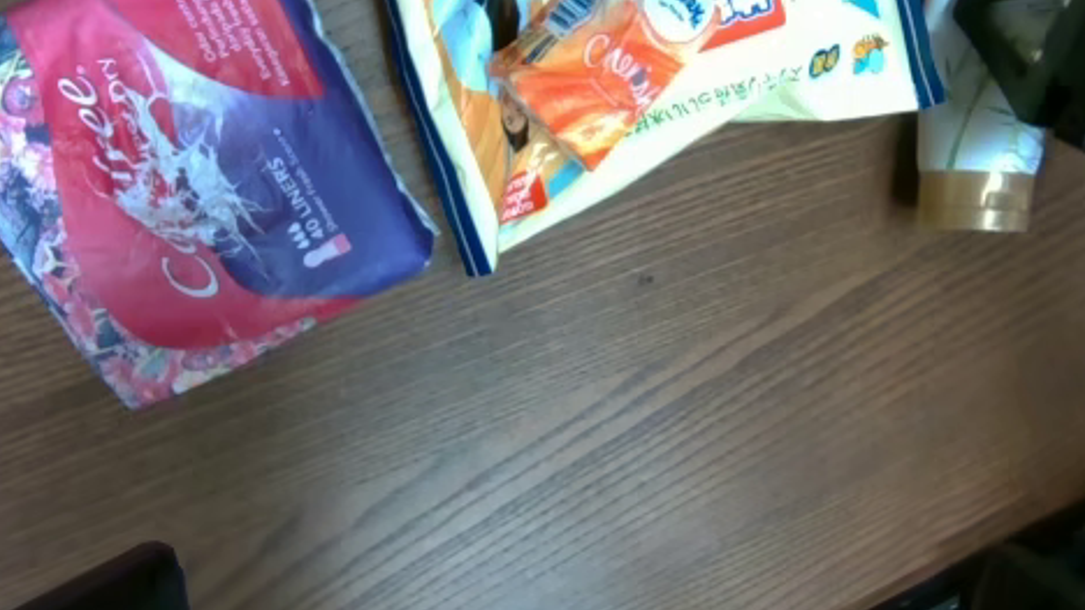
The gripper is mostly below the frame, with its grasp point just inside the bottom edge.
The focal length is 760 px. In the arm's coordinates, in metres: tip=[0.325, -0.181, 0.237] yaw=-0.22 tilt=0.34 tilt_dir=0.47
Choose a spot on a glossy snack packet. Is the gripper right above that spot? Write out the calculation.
Glossy snack packet: at (142, 119)
Spot straight below the gripper: (413, 265)
Error right in the image ≈ -0.086 m
Error up in the image ≈ 0.059 m
Image right, in the arm's axes = (cos(yaw), sin(yaw)) = (cos(-0.22), sin(-0.22)) = (0.976, -0.218)
Image up, in the arm's axes = (-sin(yaw), cos(yaw)) = (0.218, 0.976)
Move = error right × image right + error up × image up = -0.086 × (0.976, -0.218) + 0.059 × (0.218, 0.976) = (-0.071, 0.076) m
Target = tip + move = (0.325, -0.181) + (-0.071, 0.076) = (0.254, -0.105) m
Distance to move = √((-0.071)² + 0.076²) = 0.104 m
Lined up (within 0.02 m)? 0.104 ≥ 0.02, so no
